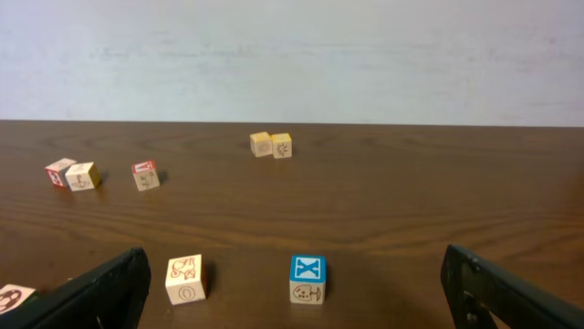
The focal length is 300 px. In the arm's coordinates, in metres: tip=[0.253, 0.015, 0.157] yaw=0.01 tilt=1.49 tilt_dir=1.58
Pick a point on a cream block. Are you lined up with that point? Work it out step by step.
Cream block: at (185, 280)
Where the gripper would land if lowered straight down: below the image
Offset right in the image ≈ -0.097 m
Offset up in the image ≈ 0.109 m
Image right, in the arm's axes = (cos(yaw), sin(yaw)) = (cos(0.01), sin(0.01)) = (1.000, 0.010)
Image up, in the arm's axes = (-sin(yaw), cos(yaw)) = (-0.010, 1.000)
Move = offset right × image right + offset up × image up = -0.097 × (1.000, 0.010) + 0.109 × (-0.010, 1.000) = (-0.098, 0.108) m
Goal = tip + move = (0.253, 0.015) + (-0.098, 0.108) = (0.155, 0.123) m
Distance to move = √((-0.098)² + 0.108²) = 0.146 m
Lined up (within 0.02 m)? 0.146 ≥ 0.02, so no
